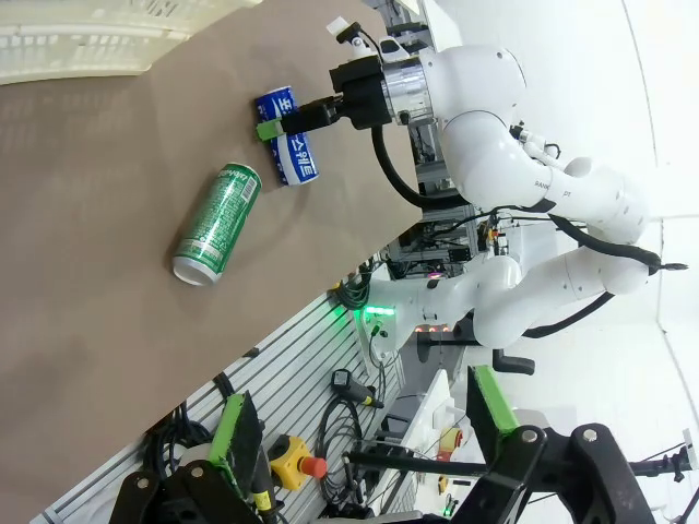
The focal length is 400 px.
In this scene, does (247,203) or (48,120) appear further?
(247,203)

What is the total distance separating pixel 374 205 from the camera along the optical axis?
0.81 m

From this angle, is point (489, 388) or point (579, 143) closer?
point (489, 388)

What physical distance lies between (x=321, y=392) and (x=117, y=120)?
0.69m

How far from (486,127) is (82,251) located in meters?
0.45

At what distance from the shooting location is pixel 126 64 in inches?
11.82

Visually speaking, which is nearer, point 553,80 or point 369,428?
point 369,428

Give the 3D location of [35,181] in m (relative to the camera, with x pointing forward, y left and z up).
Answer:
(0.249, 0.261, 0.072)

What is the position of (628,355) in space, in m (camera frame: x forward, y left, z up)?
(3.236, -2.797, -0.875)

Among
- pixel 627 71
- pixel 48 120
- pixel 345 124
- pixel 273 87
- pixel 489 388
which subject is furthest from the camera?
pixel 627 71

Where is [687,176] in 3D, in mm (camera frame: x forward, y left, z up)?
(2906, -3438, 940)

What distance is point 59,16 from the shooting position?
16.6 centimetres

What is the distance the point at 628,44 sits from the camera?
2807mm

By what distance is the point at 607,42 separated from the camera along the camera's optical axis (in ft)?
9.59

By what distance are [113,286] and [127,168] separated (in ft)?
0.37

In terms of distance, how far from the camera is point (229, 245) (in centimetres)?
39.4

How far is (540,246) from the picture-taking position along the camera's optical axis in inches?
106.60

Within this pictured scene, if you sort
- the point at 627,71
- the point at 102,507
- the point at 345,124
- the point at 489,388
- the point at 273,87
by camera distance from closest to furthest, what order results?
the point at 489,388
the point at 102,507
the point at 273,87
the point at 345,124
the point at 627,71

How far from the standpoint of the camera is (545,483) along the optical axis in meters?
0.09

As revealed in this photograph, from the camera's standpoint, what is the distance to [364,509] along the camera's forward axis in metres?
0.77

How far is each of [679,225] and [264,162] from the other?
4384mm

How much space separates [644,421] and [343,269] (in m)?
3.17

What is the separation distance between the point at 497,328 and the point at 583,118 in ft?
12.03
